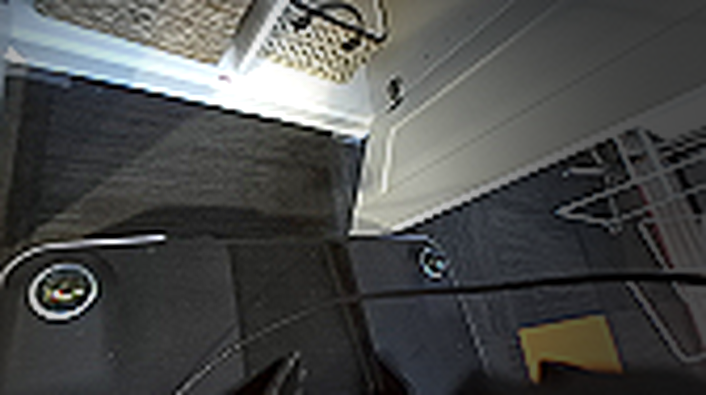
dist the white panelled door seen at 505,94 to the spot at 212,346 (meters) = 0.584
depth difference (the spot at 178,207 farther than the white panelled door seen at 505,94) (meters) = 0.113
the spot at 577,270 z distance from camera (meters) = 1.511
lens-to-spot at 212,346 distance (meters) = 0.438
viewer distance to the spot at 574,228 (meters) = 1.608
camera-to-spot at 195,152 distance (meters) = 0.806
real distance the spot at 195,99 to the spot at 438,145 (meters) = 0.544
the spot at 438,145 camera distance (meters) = 0.749
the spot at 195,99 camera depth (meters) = 0.844
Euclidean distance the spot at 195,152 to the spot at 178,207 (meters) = 0.132
